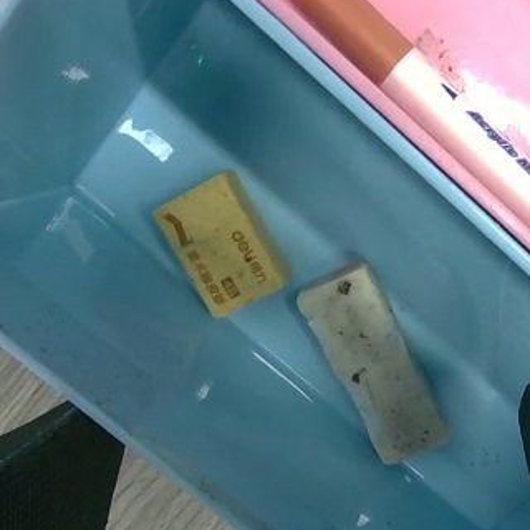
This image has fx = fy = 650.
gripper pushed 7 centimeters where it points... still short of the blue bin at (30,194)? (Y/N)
N.
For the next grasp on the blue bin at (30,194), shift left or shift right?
The answer is left.
